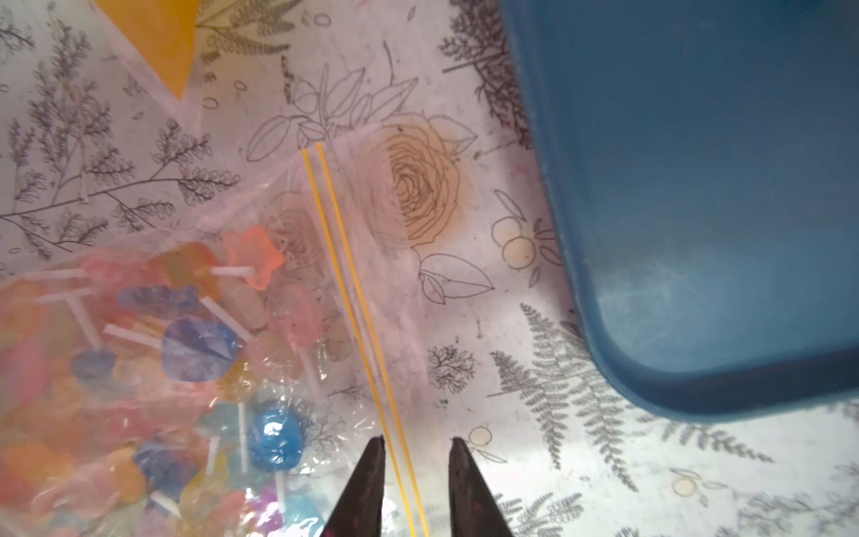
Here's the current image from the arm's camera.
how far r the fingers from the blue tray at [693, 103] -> The fingertips are 12.1 cm from the blue tray at [693, 103].
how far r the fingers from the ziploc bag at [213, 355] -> The fingertips are 8.6 cm from the ziploc bag at [213, 355].
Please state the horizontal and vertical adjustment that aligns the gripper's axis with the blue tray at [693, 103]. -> The alignment correction needed for the blue tray at [693, 103] in the gripper's own frame is 7.4 cm right and 9.1 cm up.
